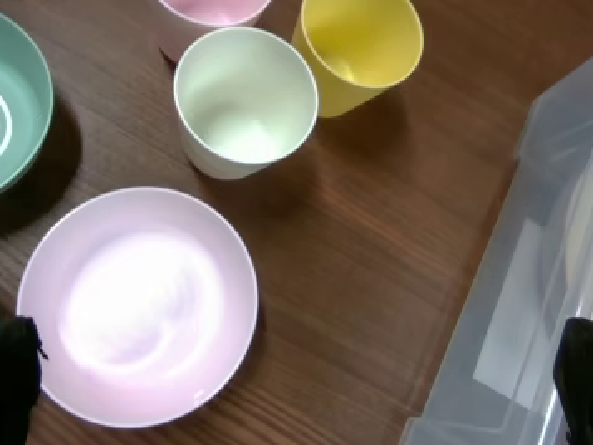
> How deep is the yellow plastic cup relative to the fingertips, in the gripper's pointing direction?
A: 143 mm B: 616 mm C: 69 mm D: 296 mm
D
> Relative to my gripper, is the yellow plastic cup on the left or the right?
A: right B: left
A
